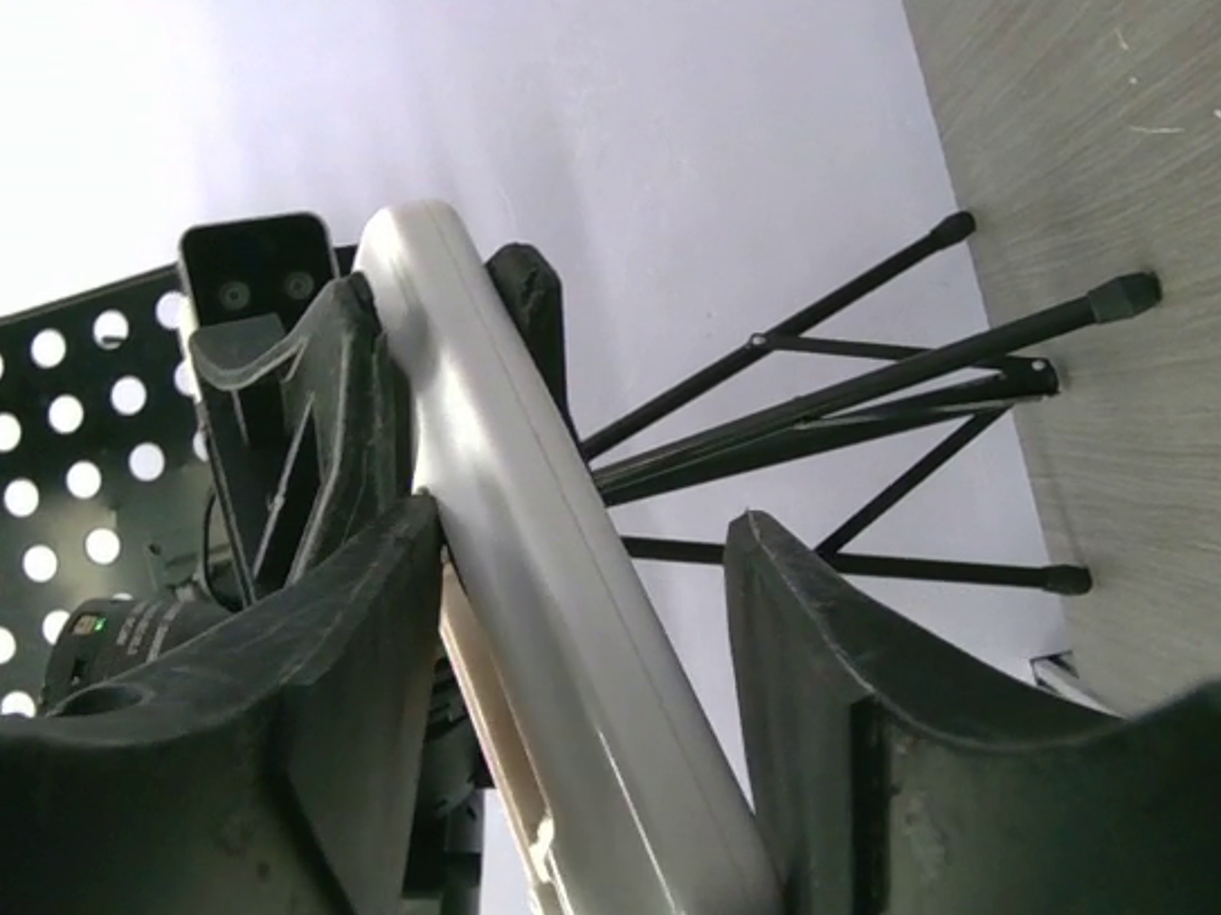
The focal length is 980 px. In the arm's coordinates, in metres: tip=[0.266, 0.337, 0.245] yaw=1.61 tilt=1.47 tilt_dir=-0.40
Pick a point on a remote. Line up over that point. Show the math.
Remote: pixel (545, 551)
Going straight down, the gripper lands: right of the picture
Offset right in the picture ≈ -0.011 m
Offset up in the picture ≈ 0.021 m
Picture right, in the arm's axes = (cos(yaw), sin(yaw)) = (cos(1.61), sin(1.61)) = (-0.039, 0.999)
Picture up, in the arm's axes = (-sin(yaw), cos(yaw)) = (-0.999, -0.039)
Move = offset right * picture right + offset up * picture up = -0.011 * (-0.039, 0.999) + 0.021 * (-0.999, -0.039) = (-0.021, -0.012) m
Goal = tip + move = (0.266, 0.337) + (-0.021, -0.012) = (0.245, 0.325) m
Distance to move = sqrt((-0.021)^2 + (-0.012)^2) = 0.024 m
Lined up to begin with (within 0.02 m)? 0.024 >= 0.02, so no
